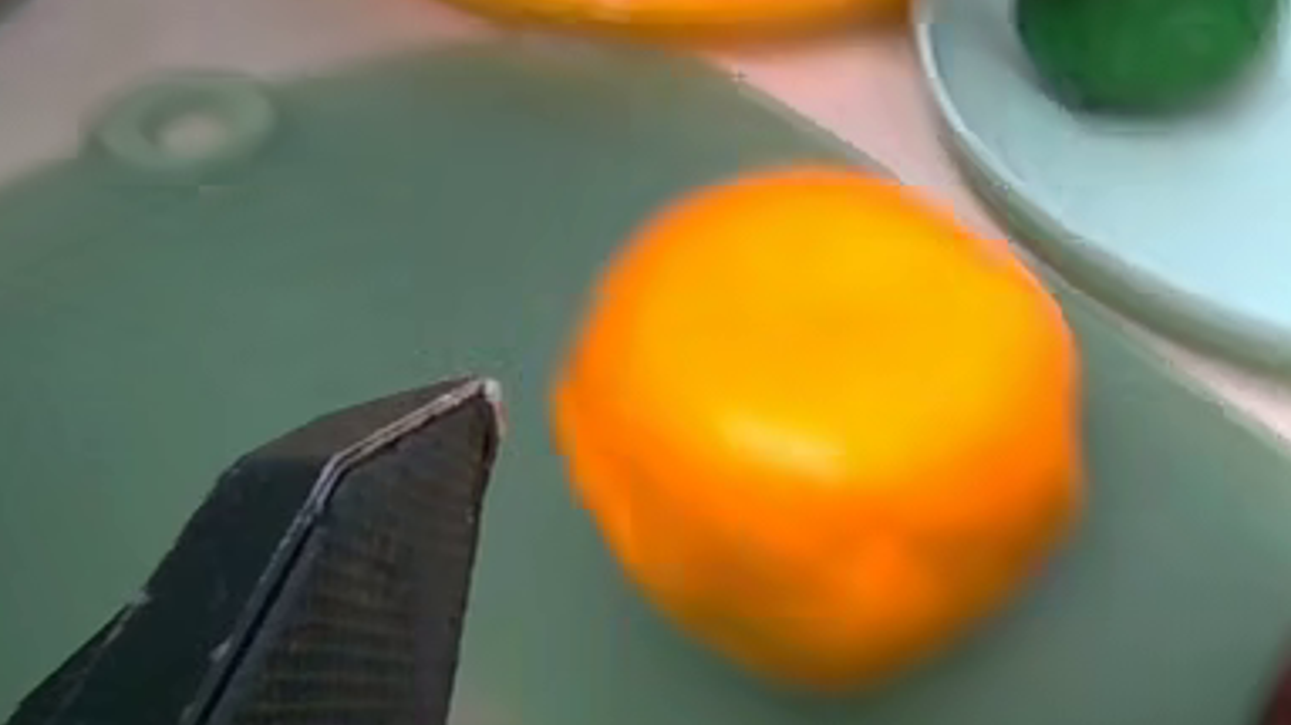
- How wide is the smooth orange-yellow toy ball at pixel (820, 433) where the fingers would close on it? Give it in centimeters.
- approx. 7.2 centimeters
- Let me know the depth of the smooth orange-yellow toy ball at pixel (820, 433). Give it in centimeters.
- approx. 16.4 centimeters
